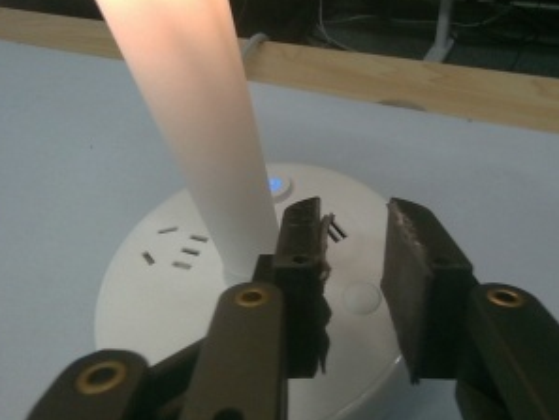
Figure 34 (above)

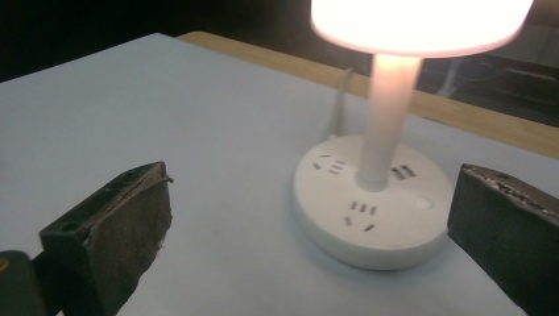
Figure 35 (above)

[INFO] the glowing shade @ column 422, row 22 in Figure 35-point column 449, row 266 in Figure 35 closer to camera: the glowing shade @ column 422, row 22 in Figure 35
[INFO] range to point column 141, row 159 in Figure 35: 0.288 meters
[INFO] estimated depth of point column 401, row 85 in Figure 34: 0.310 meters
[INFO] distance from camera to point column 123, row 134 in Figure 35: 0.321 meters
